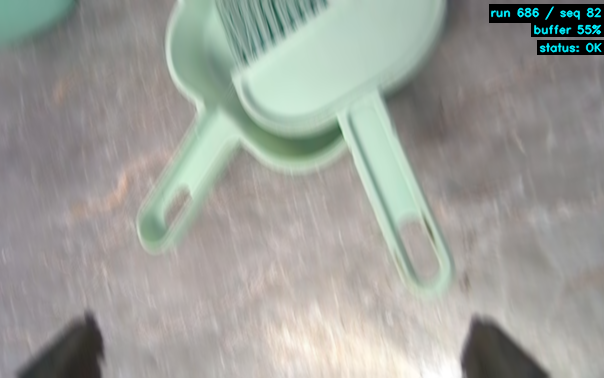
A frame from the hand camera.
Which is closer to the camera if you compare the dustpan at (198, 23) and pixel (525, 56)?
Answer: Pixel (525, 56) is nearer.
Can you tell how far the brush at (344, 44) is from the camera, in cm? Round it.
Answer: It's roughly 20 cm from the lens.
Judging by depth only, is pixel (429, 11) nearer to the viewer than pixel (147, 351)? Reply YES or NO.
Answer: YES.
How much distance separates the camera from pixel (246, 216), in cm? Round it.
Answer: That's 28 cm.
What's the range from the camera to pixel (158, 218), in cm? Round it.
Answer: Close to 25 cm.
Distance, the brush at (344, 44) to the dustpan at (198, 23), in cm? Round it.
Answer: Looks like 11 cm.
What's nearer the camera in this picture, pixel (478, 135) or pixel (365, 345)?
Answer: Pixel (478, 135) is closest.
